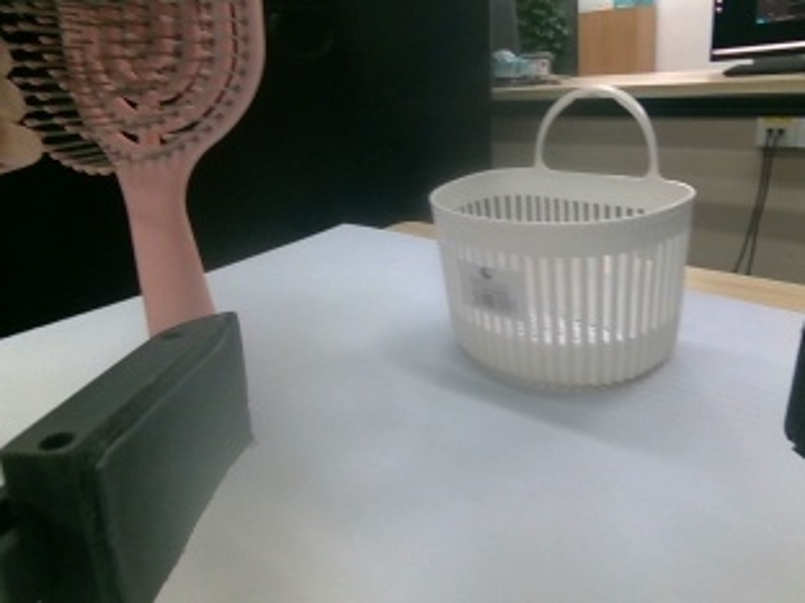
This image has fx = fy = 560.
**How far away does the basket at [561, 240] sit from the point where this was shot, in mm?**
278 mm.

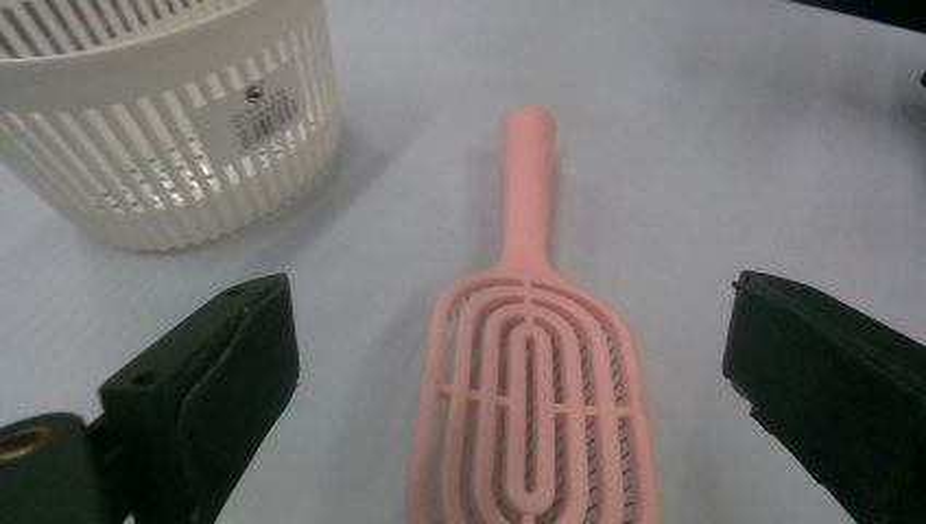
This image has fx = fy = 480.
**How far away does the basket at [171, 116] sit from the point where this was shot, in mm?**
173 mm.

